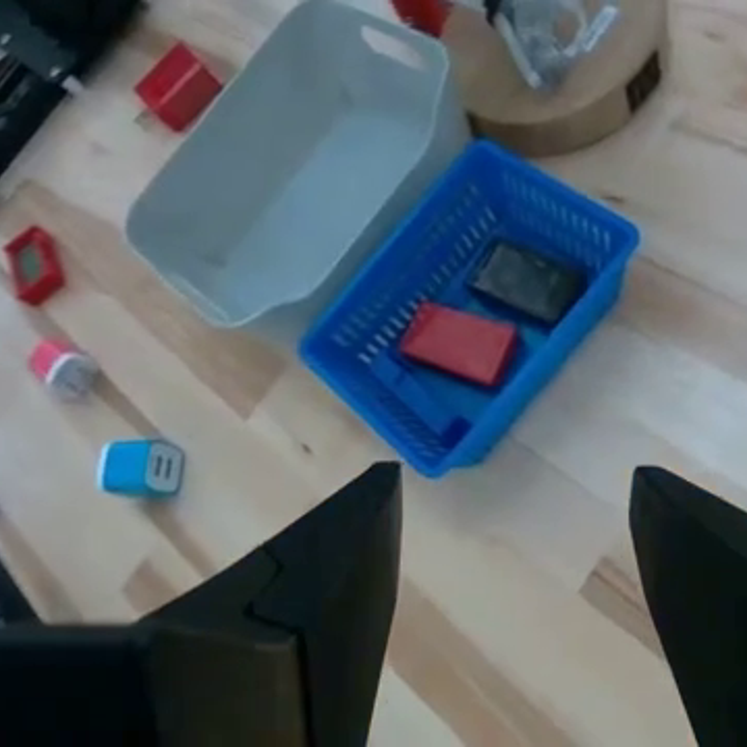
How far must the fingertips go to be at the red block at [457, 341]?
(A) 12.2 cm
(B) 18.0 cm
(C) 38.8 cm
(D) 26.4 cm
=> D
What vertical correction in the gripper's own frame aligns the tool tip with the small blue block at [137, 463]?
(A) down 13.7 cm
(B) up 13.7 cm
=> A
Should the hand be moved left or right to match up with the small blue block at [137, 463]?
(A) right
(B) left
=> B
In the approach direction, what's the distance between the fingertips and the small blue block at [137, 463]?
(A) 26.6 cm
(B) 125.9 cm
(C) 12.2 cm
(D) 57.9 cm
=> A
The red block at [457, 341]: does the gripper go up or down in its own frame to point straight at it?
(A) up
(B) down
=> B
